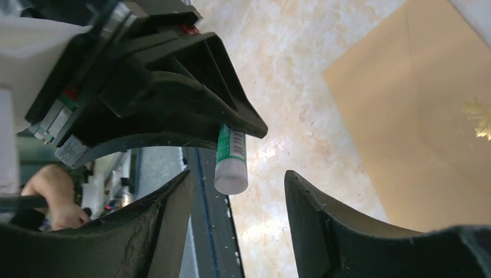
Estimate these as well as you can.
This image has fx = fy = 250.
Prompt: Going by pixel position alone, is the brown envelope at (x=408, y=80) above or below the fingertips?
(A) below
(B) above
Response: B

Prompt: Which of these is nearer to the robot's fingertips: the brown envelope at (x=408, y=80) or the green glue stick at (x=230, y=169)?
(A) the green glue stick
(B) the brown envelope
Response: A

